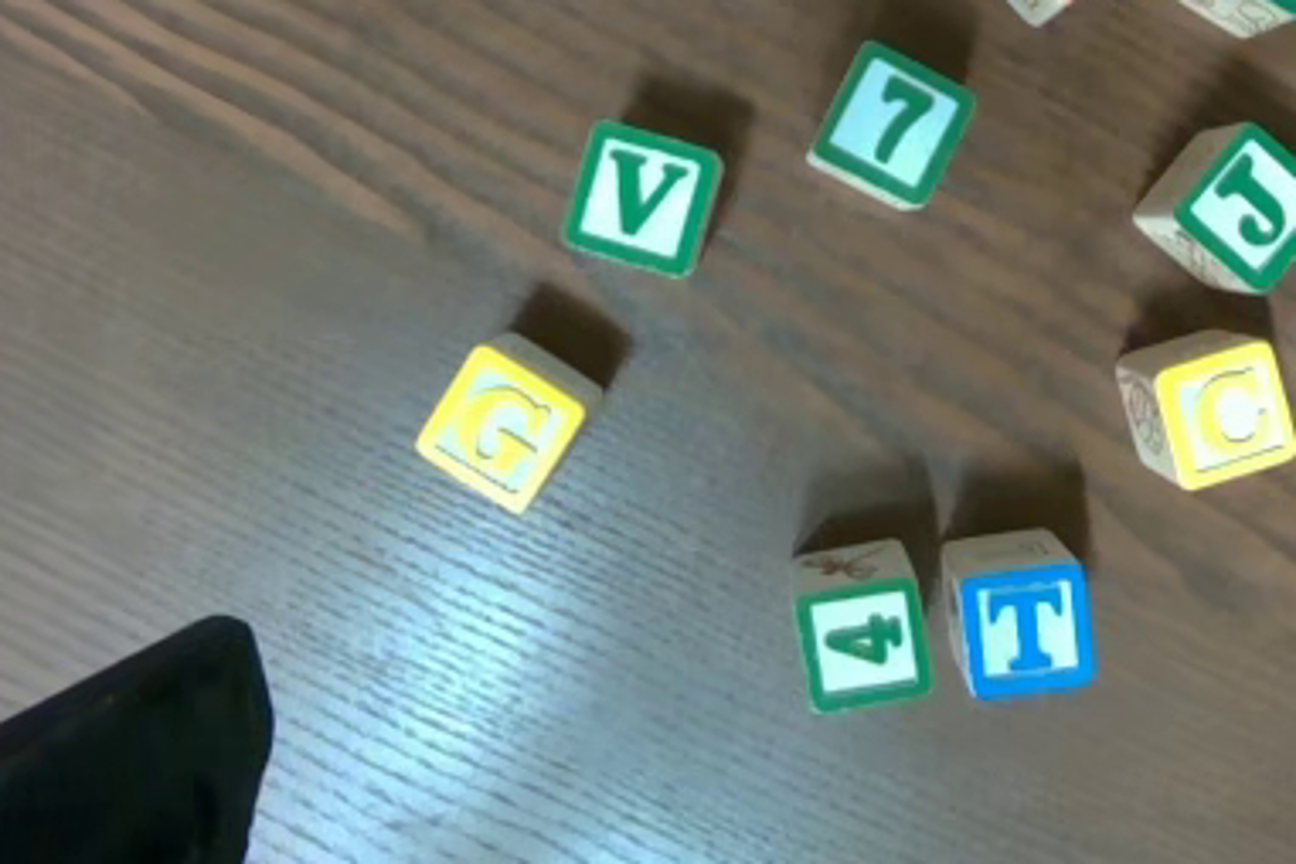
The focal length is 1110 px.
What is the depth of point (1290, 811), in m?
0.300
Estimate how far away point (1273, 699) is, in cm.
29.8
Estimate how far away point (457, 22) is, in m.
0.282
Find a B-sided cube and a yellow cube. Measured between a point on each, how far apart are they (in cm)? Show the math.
B-sided cube: at (1236, 209), depth ≈ 26.0 cm
Yellow cube: at (515, 406), depth ≈ 25.7 cm
Gap in the image plane ≈ 17.5 cm
Depth gap = 26.0 − 25.7 = 0.3 cm
Total distance = √(gap in the image plane² + depth gap²) = √(17.5² + 0.3²) = 17.5 cm
